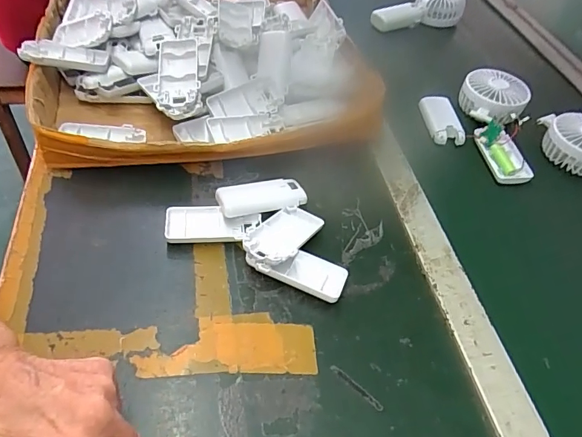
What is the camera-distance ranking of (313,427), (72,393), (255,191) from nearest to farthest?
(72,393)
(313,427)
(255,191)

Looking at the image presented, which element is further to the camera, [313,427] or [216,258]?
[216,258]

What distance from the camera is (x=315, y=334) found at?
38.9 cm

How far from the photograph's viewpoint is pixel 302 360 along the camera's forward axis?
370 millimetres

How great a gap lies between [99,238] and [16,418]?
22.8cm

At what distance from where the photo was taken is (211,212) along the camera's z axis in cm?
44.9

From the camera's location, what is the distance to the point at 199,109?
50.3cm

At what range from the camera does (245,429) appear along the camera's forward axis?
329mm

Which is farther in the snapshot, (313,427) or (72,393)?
(313,427)

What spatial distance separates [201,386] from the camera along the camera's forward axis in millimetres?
344

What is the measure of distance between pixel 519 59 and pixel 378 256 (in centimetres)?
55.8

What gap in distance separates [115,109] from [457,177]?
45.4 centimetres

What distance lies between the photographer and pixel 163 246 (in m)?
0.426

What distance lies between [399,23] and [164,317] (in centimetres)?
68.1

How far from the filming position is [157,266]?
412mm

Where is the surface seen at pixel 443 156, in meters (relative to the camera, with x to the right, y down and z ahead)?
(0.211, -0.086, 0.612)

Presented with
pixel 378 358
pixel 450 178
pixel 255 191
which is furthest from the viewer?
pixel 450 178

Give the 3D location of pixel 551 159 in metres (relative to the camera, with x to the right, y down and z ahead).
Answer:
(0.335, -0.076, 0.576)

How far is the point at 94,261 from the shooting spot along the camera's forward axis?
40.4 centimetres

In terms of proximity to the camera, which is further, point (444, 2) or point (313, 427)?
point (444, 2)

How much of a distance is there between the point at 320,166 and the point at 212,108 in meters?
0.146

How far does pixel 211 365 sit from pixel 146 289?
9.6cm

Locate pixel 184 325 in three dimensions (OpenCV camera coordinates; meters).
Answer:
(-0.094, 0.094, 0.376)
